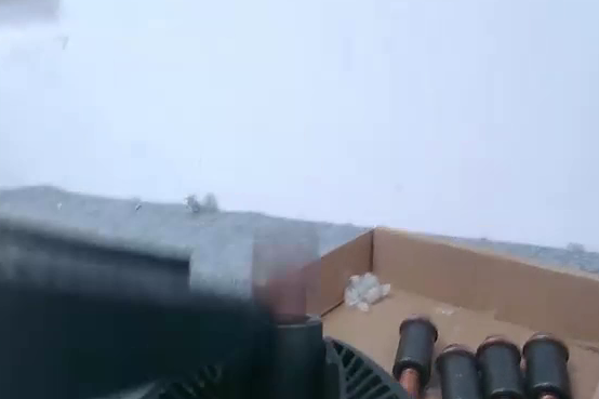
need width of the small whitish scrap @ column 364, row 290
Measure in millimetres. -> Maybe 21 millimetres.
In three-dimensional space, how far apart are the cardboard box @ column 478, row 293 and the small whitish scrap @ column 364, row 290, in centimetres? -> Close to 6.5 centimetres.
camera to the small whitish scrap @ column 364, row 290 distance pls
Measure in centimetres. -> The depth is 29.8 centimetres.
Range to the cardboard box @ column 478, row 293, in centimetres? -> Its depth is about 28.1 centimetres.
